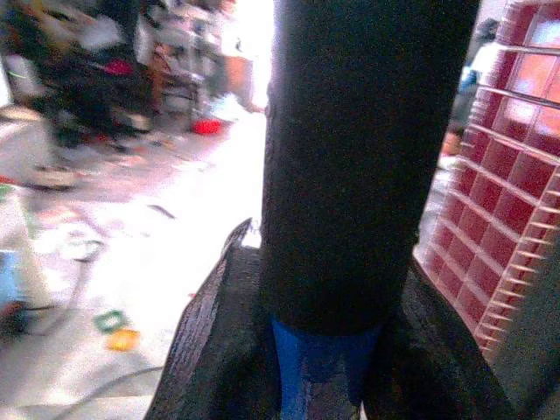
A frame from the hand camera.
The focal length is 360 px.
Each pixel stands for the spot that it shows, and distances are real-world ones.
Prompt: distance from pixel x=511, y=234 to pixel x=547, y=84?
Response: approximately 17.1 cm

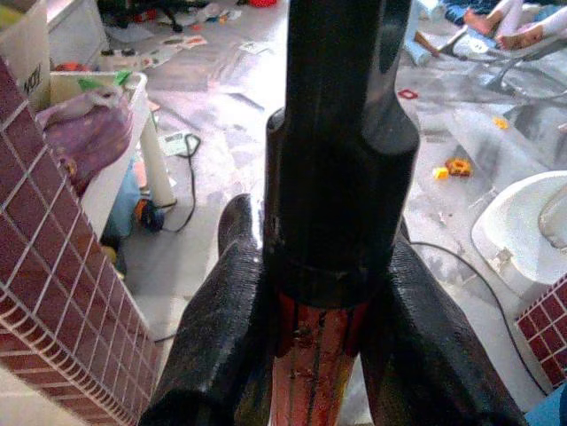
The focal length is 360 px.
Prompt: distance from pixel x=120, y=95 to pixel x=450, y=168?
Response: approximately 105.2 cm

